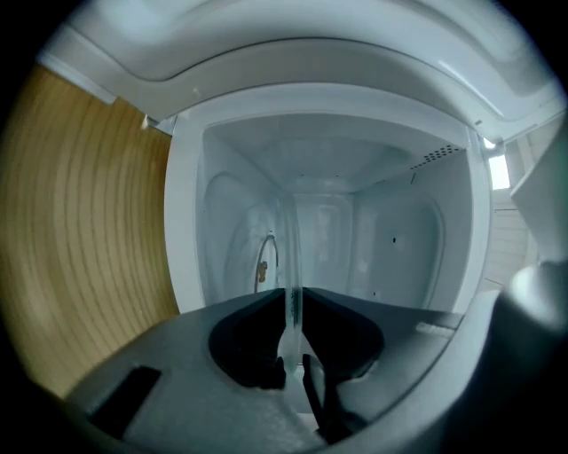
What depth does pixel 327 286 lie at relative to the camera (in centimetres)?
30.0

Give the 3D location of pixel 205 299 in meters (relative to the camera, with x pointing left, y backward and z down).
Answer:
(0.049, -0.070, 0.045)

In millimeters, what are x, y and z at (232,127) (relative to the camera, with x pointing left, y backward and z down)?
(30, -64, -57)

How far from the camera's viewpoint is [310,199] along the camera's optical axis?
11.40 inches

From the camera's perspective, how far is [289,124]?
0.066 metres

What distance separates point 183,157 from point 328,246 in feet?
0.965

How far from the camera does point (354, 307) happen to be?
2.56 inches

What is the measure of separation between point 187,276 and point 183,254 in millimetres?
13

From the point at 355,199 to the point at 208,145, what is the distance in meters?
0.282

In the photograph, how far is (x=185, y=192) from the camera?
6.3cm

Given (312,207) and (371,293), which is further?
(312,207)

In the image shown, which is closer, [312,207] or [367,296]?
[367,296]

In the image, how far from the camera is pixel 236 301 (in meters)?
0.081

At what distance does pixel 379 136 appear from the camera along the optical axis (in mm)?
68

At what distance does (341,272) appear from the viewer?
0.292 metres

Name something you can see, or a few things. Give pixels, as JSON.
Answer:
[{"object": "plate", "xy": [289, 258]}]

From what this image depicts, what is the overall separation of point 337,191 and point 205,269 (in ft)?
0.895

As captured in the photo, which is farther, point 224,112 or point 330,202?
point 330,202
